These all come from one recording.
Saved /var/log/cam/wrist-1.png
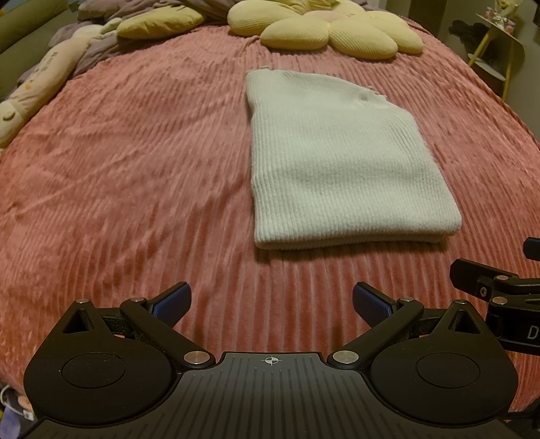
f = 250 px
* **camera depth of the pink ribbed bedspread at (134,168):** 29.3cm
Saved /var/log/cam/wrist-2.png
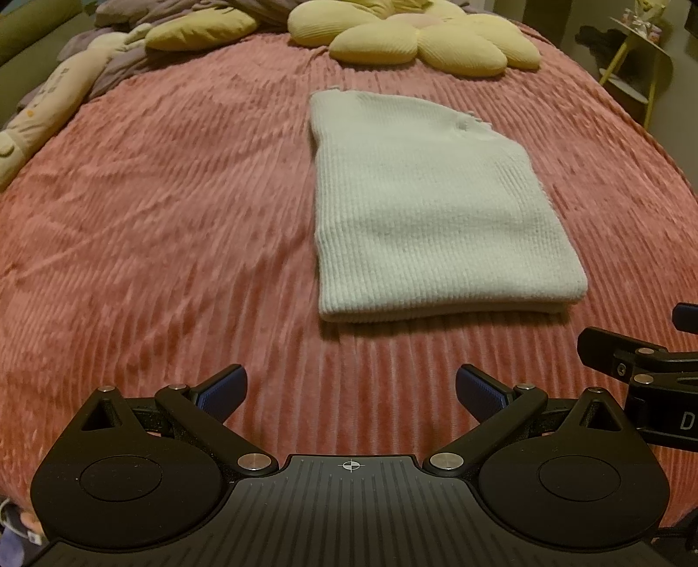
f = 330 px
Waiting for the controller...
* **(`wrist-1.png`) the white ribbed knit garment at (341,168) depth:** 21.6cm
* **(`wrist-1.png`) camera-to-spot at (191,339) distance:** 18.5cm
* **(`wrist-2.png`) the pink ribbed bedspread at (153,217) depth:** 29.6cm
